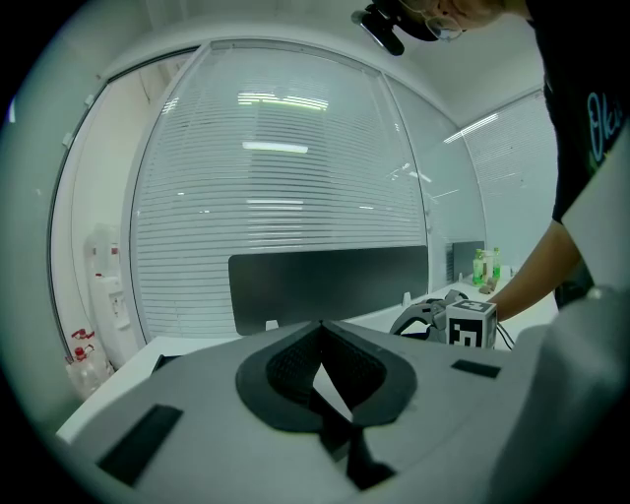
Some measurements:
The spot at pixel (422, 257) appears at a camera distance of 60.0 cm.
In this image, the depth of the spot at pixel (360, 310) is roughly 48.9 cm.
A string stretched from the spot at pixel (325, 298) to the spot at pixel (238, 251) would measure 29.8 cm.
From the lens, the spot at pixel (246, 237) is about 41.3 cm away.
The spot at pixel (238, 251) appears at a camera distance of 40.3 cm.
